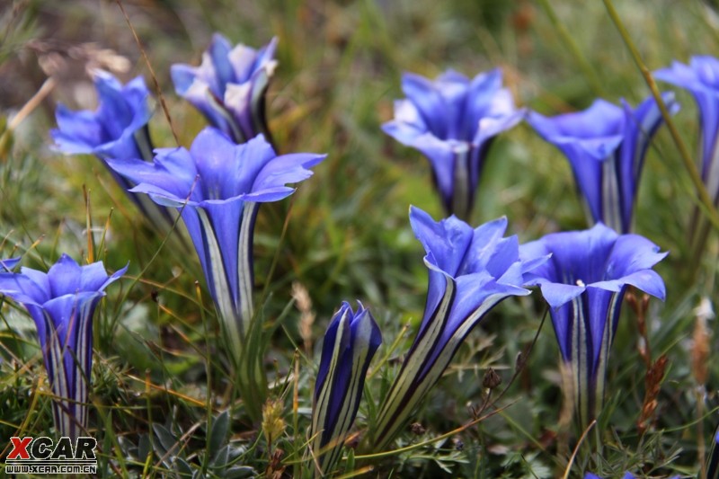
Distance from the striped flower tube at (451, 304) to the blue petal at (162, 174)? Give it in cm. Estimated: 7.1 cm.
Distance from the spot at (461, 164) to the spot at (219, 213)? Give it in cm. Estimated: 8.0 cm.
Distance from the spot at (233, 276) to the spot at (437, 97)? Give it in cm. Estimated: 8.7 cm.
